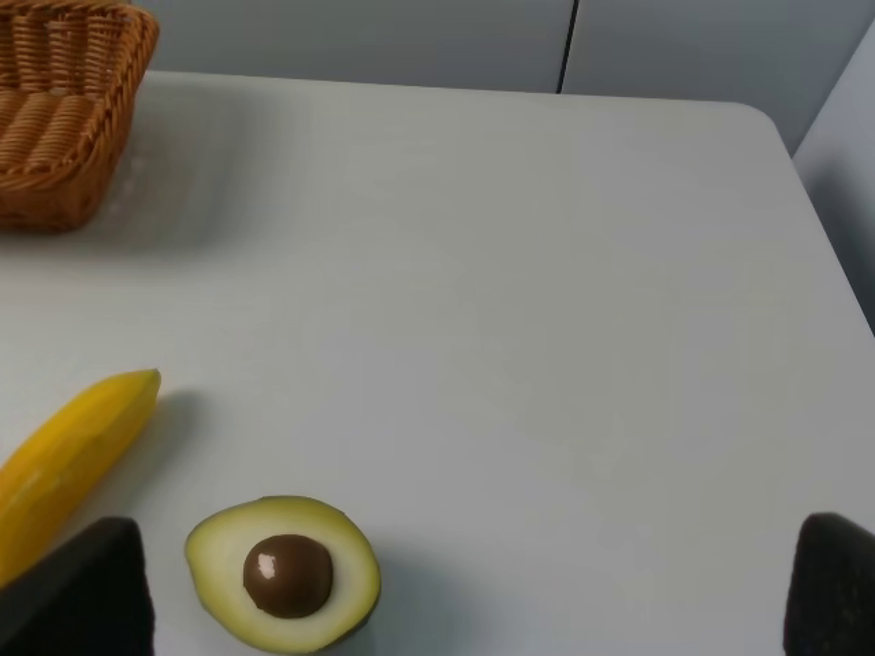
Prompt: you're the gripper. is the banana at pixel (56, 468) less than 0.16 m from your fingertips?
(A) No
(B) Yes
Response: (A)

